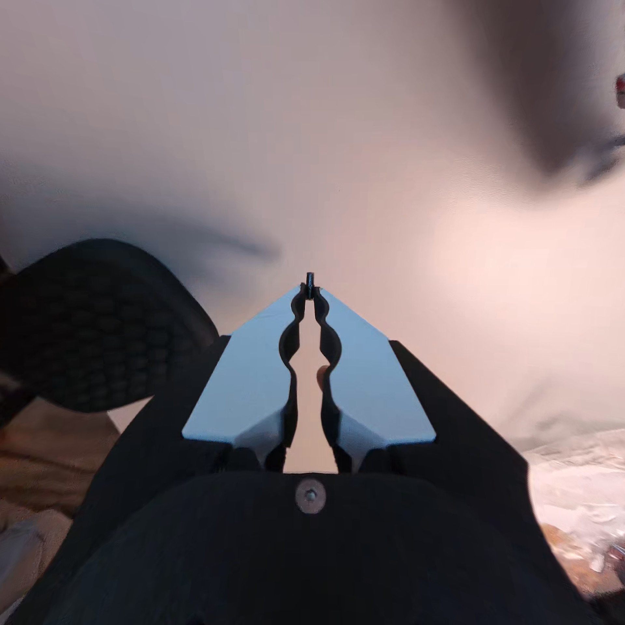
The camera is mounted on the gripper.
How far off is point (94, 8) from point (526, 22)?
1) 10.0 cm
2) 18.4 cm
2

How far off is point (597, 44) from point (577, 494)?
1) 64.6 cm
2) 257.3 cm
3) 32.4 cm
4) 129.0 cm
3

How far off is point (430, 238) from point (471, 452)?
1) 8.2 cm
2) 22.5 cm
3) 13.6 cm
3

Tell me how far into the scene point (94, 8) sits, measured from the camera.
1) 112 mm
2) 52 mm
1

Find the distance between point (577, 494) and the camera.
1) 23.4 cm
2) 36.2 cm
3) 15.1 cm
1

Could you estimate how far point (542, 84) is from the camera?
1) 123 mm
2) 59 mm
1

